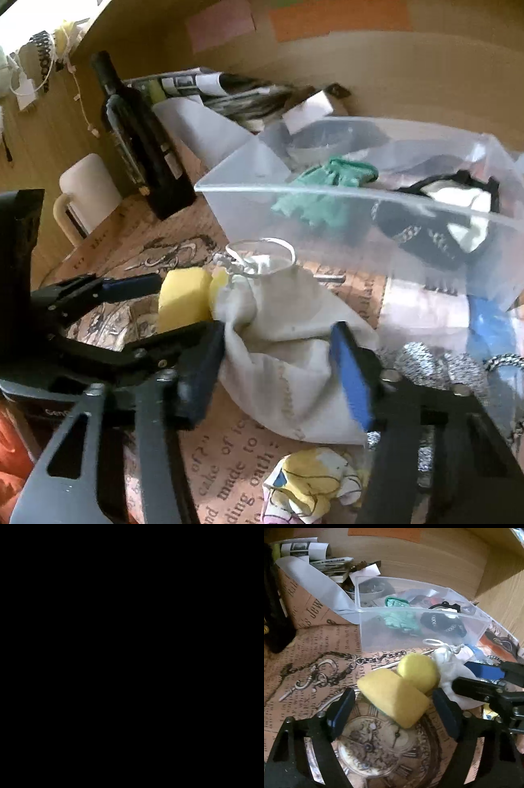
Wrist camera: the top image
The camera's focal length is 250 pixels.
pixel x=122, y=205 camera distance	14 inches
depth of the white drawstring pouch at x=284, y=351	5 inches
pixel x=108, y=339 depth (from camera)	7 inches
z offset the white mug at x=86, y=193 from the green cloth at x=319, y=207	6 inches
